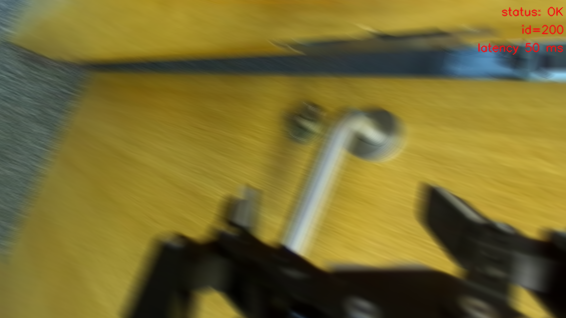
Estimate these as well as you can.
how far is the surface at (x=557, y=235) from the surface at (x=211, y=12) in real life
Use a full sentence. The distance from the surface at (x=211, y=12) to the surface at (x=557, y=235) is 253 mm.
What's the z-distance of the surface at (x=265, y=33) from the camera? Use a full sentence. As far as I can tell, the surface at (x=265, y=33) is 253 mm from the camera.
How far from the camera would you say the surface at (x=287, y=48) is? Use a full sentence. The z-distance from the camera to the surface at (x=287, y=48) is 287 mm.
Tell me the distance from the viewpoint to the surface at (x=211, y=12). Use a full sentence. The camera sees the surface at (x=211, y=12) at a depth of 247 mm.
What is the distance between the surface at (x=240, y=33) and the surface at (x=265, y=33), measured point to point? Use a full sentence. Taking depth into account, the surface at (x=240, y=33) and the surface at (x=265, y=33) are 28 mm apart.
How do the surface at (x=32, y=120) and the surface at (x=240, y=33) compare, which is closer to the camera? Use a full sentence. Between the surface at (x=32, y=120) and the surface at (x=240, y=33), the lens is nearest to the surface at (x=240, y=33).
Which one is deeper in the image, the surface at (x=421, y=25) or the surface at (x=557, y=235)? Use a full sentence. Of the pair the surface at (x=557, y=235) and the surface at (x=421, y=25), the one farther out is the surface at (x=421, y=25).
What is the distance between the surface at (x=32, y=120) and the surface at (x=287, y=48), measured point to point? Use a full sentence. The distance from the surface at (x=32, y=120) to the surface at (x=287, y=48) is 968 mm.
